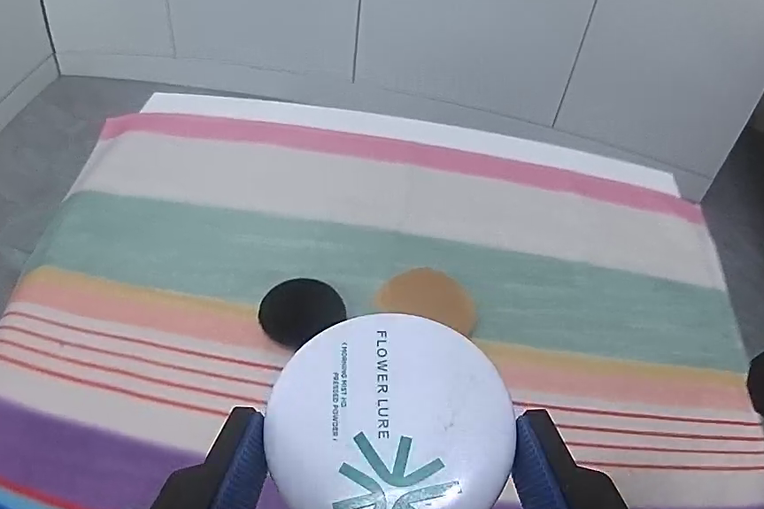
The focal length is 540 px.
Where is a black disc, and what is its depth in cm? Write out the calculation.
Pixel: (303, 305)
Edges: (264, 330), (334, 288)
Size in the image = √((334 − 264)² + (330 − 288)²) = 82 px
Real size ≈ 5.3 cm
Distance from the camera = focal length × real size ÷ size in the image = 540 × 5.3 ÷ 82 = 34.9 cm
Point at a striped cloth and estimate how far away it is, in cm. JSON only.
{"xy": [126, 342], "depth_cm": 32.7}
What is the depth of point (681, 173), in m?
1.183
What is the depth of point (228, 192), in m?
0.420
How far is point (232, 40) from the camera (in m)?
1.165
